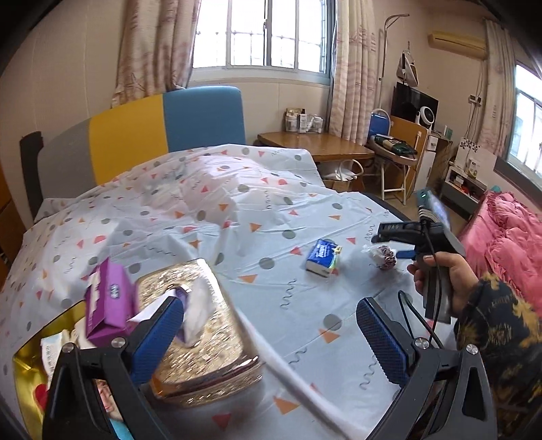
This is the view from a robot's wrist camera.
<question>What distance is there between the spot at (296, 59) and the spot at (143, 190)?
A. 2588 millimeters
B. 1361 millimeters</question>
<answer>B.</answer>
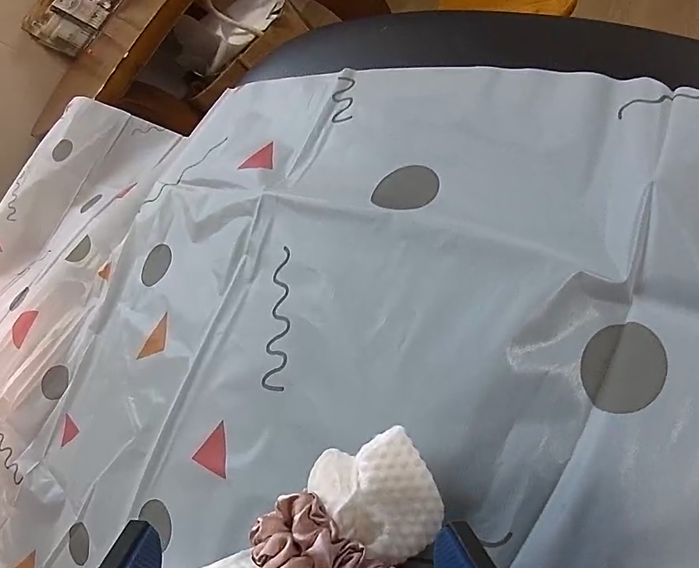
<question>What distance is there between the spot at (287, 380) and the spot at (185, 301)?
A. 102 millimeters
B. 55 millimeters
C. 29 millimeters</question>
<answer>A.</answer>
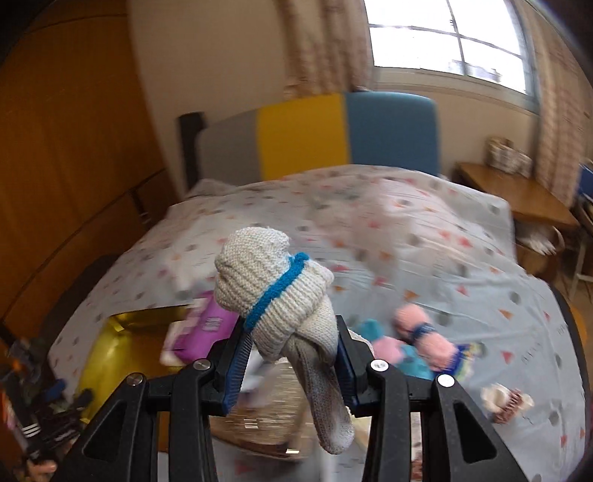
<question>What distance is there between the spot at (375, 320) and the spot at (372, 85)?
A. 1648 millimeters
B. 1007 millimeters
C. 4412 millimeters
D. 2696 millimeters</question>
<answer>B.</answer>
